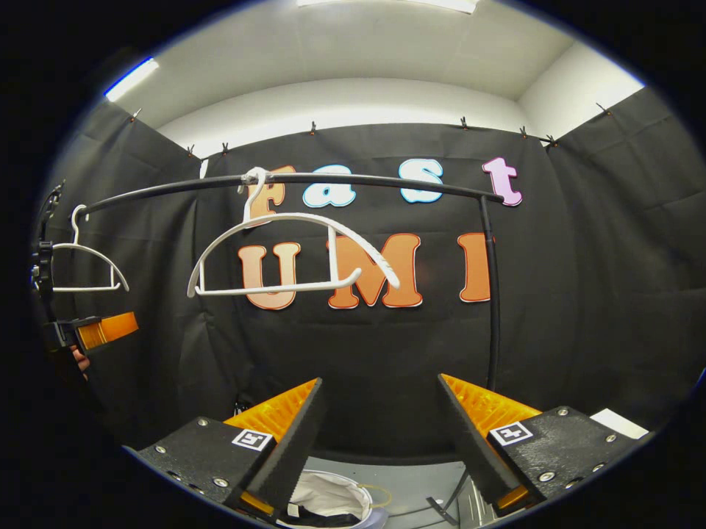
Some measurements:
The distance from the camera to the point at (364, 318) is 36 in.
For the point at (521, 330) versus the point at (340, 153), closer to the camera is the point at (521, 330).
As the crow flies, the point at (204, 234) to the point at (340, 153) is 33 in.
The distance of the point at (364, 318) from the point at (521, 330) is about 27 in.
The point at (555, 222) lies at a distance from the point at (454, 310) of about 26 in.
